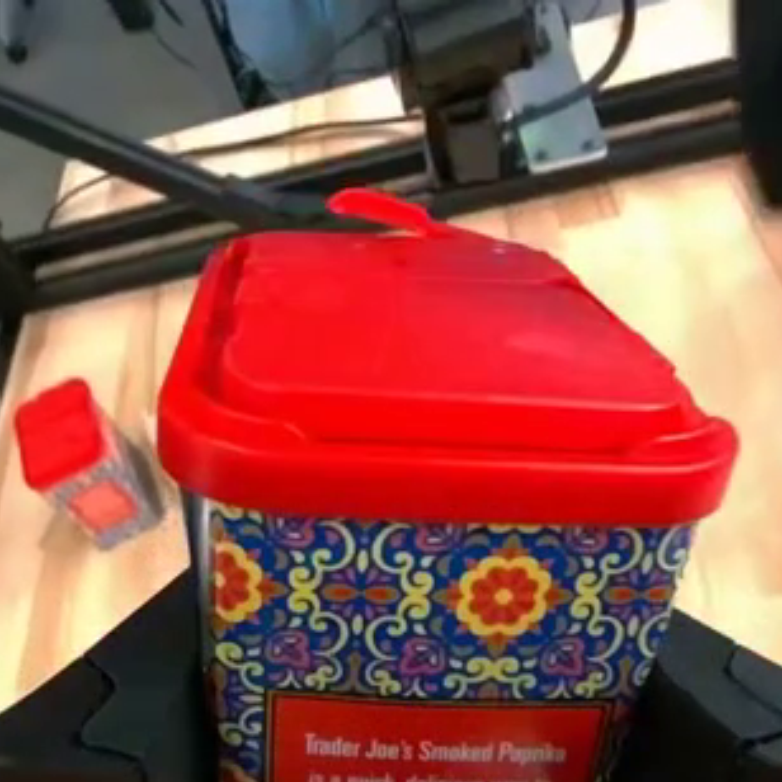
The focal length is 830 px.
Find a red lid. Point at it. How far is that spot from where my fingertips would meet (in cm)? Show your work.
Where the fingertips would meet: at (400, 593), depth: about 10.9 cm
Red lid: at (412, 382), depth: about 6.0 cm
Forward = object depth - fingertip depth = 6.0 - 10.9 = -4.9 cm
Right of the fingertips: about -0.4 cm
Down from the fingertips: about -2.4 cm
Total distance = sqrt(forward^2 + right^2 + down^2) = sqrt((-4.9)^2 + (-0.4)^2 + (-2.4)^2) = 5.5 cm
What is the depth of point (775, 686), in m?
0.070
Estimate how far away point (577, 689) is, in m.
0.068
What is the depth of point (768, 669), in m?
0.073
